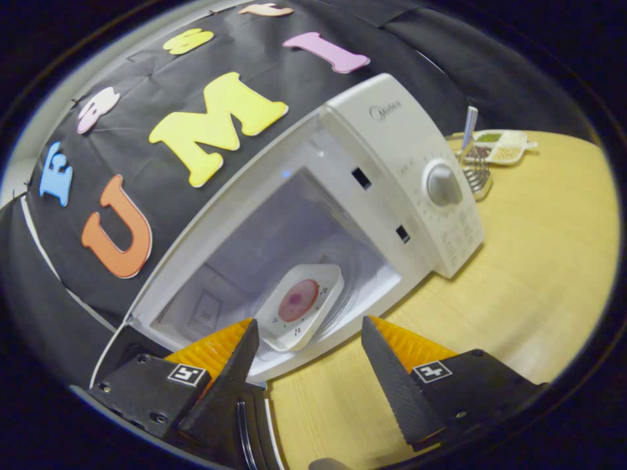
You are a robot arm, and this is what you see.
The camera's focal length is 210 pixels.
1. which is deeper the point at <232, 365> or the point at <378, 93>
The point at <378, 93>
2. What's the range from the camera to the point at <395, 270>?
0.218 m
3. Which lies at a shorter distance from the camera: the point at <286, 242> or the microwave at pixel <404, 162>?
The microwave at pixel <404, 162>
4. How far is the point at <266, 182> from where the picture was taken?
0.150 m
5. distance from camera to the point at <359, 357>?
0.210 m
